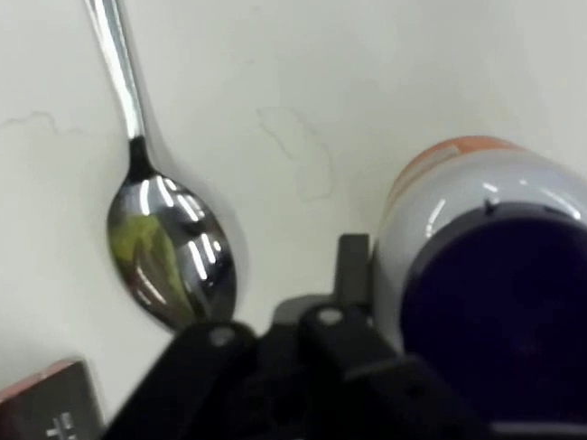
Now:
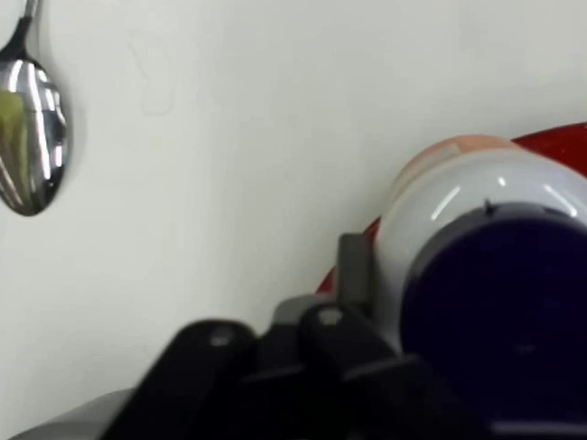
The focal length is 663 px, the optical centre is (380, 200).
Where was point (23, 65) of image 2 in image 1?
[151, 181]
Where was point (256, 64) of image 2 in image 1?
[418, 111]
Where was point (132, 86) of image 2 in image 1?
[280, 171]
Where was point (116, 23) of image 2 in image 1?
[237, 104]
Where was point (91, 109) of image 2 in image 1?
[240, 208]
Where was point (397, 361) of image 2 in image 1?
on the gripper
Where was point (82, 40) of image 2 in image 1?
[204, 134]
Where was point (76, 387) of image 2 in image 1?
out of view
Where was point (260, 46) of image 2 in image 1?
[417, 89]
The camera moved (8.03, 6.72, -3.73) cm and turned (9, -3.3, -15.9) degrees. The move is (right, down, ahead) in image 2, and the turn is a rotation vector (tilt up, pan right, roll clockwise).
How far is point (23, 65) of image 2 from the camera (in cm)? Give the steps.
Match in image 1: (151, 181)
Lens distortion: small
With the camera's turn undone = (151, 181) rotated by (-9, 3.3, 15.9) degrees = (192, 228)
Shift in x = 192 - 23 = 169 px
Pixels from centre = 192 - 380 = -188 px
Depth = (focal length × move right - pixels from centre × move ahead) / shift = (663 × 8.03 - (-188) × (-3.73)) / 169 = (5323.89 - 701.24) / 169 = 4622.65 / 169 = 27.4 cm
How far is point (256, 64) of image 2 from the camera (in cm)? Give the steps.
Match in image 1: (418, 111)
Lens distortion: small
With the camera's turn undone = (418, 111) rotated by (-9, 3.3, 15.9) degrees = (464, 233)
Shift in x = 464 - 256 = 208 px
Pixels from centre = 464 - 380 = 84 px
Depth = (focal length × move right - pixels from centre × move ahead) / shift = (663 × 8.03 - 84 × (-3.73)) / 208 = (5323.89 - (-313.32)) / 208 = 5637.21 / 208 = 27.1 cm
